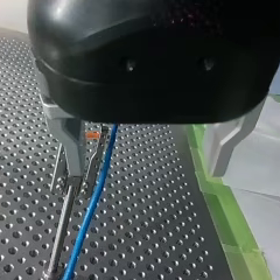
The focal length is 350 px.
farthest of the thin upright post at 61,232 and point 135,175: point 135,175
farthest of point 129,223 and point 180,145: point 180,145
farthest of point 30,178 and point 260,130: point 260,130
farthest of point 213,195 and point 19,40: point 19,40
